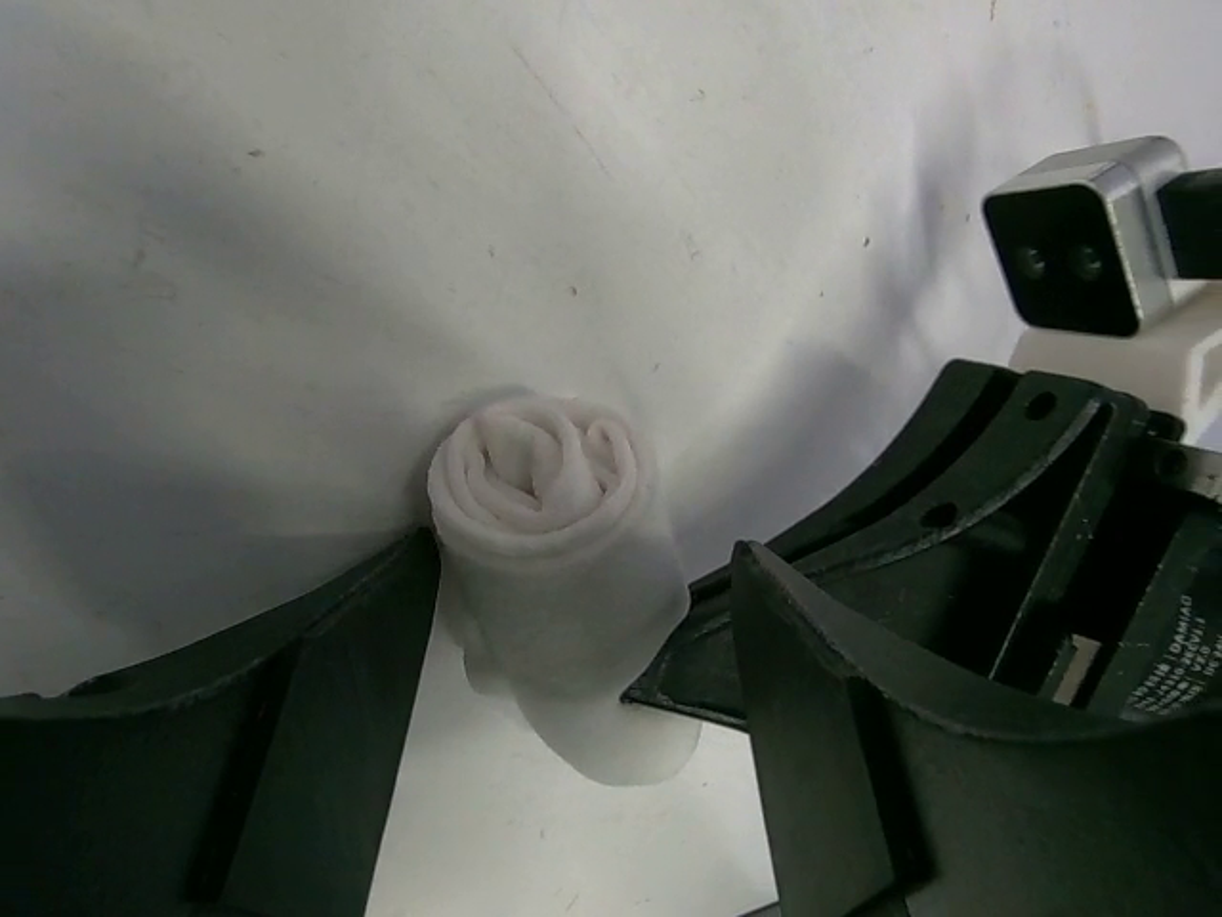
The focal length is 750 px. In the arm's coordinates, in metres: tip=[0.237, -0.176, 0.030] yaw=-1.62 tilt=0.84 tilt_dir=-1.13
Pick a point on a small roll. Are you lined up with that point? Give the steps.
Small roll: pixel (566, 591)
Going straight down, the gripper lands at: (578, 552)
Gap right in the picture ~ -0.008 m
Gap up in the picture ~ -0.001 m
Picture right, in the arm's axes = (cos(yaw), sin(yaw)) = (cos(-1.62), sin(-1.62)) = (-0.049, -0.999)
Picture up, in the arm's axes = (-sin(yaw), cos(yaw)) = (0.999, -0.049)
Move = gap right * picture right + gap up * picture up = -0.008 * (-0.049, -0.999) + (-0.001) * (0.999, -0.049) = (-0.001, 0.008) m
Goal = tip + move = (0.237, -0.176) + (-0.001, 0.008) = (0.236, -0.168) m
Length of the move = sqrt((-0.001)**2 + 0.008**2) = 0.008 m
Lined up (within 0.02 m)? 0.008 < 0.02, so yes
